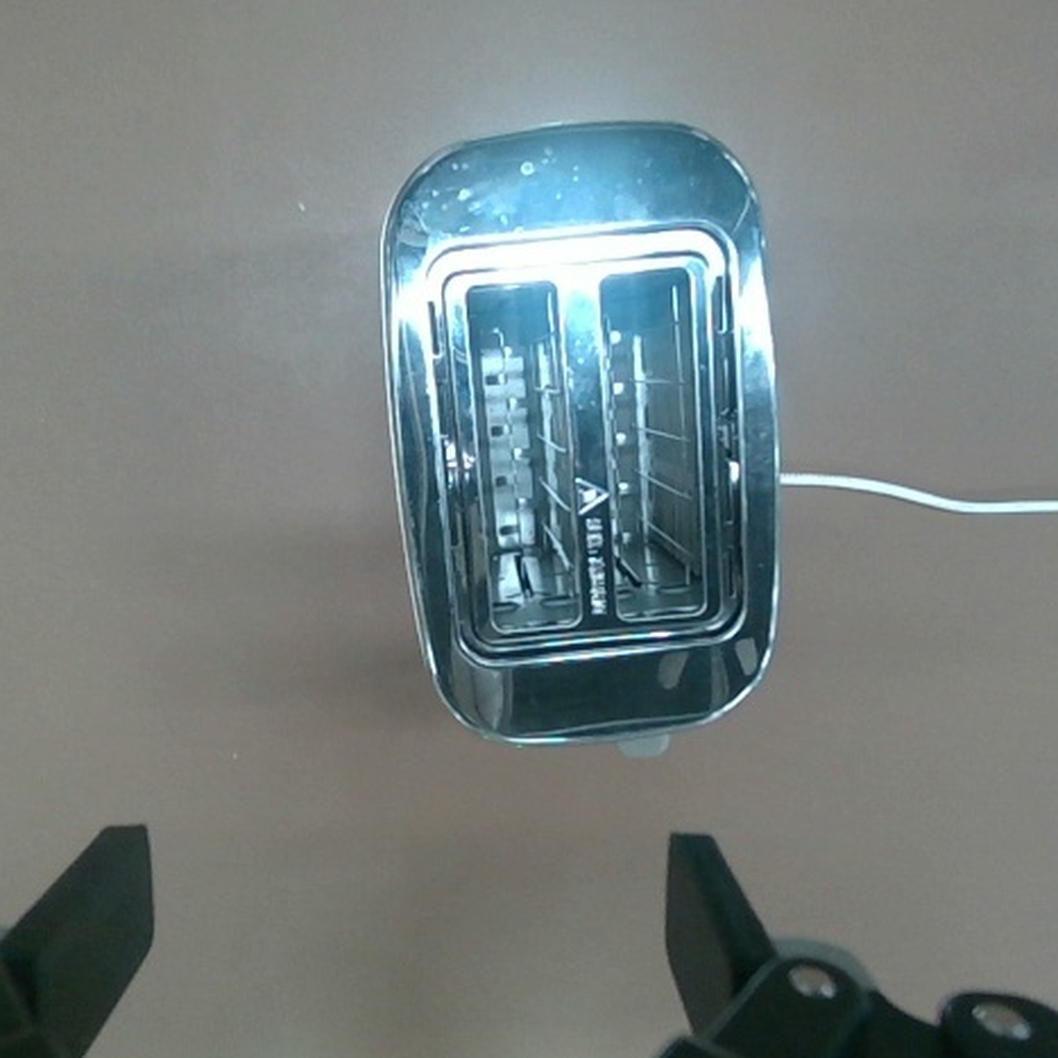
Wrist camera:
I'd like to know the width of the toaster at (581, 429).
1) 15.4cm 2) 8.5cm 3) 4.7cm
1)
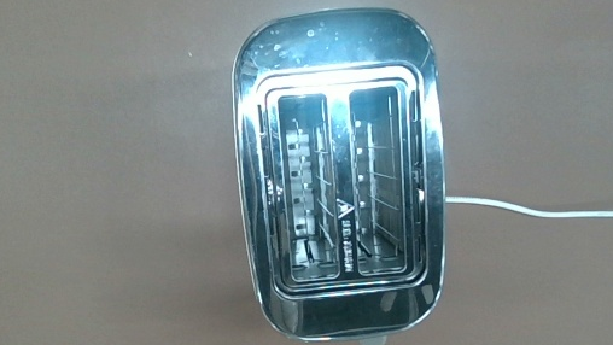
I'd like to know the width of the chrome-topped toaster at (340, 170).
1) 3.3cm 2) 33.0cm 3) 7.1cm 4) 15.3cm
4)
